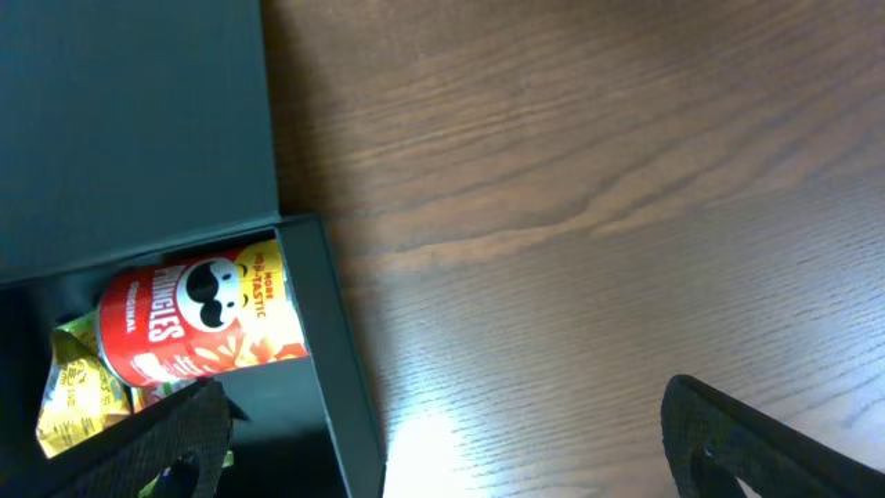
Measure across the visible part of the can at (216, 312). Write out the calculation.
Physical span ≈ 9.8 cm
Endpoints: (97, 339), (289, 297)
Span in the image = sqrt((289 - 97)^2 + (339 - 297)^2) = 197 px
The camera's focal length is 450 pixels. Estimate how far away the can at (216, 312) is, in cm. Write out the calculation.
Depth = focal length * physical span / span in the image = 450 * 9.8 / 197 = 22.4 cm
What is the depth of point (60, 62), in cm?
23.8
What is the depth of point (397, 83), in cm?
27.6
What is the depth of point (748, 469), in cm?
6.9
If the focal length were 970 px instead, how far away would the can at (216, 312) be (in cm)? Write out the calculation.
Depth = focal length * physical span / span in the image = 970 * 9.8 / 197 = 48.3 cm
